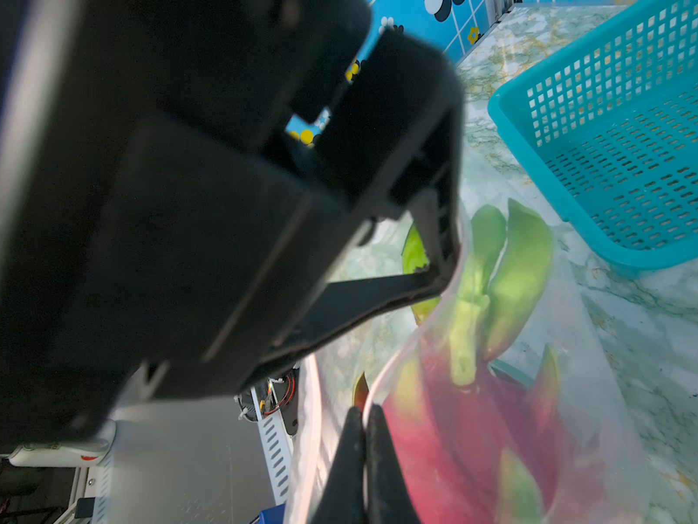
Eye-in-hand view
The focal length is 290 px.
- Could you check if the spot at (480,99) is closer to the camera than 0.22 meters?
= no
- the depth at the teal basket at pixel (644,136) (m)?
= 0.342
- I want to know how far the spot at (353,435) is from the camera. I need it in m.
= 0.078
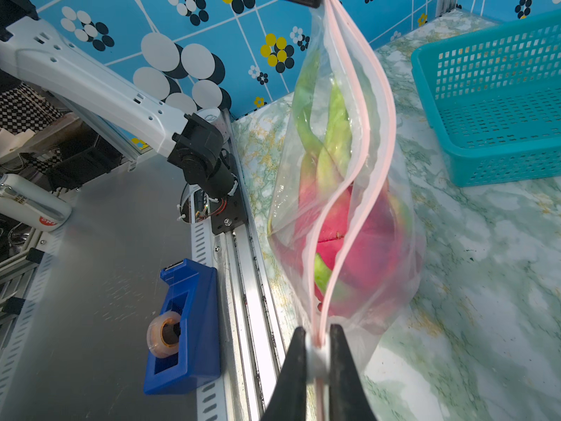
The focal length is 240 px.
- Could you check if the little white slider at pixel (317,355) is closer to the camera than 0.053 meters?
= no
- the depth at the spot at (35,227) (m)?
= 0.632
- I want to know how far the spot at (414,367) is from the camera. I need it in m.
= 0.254
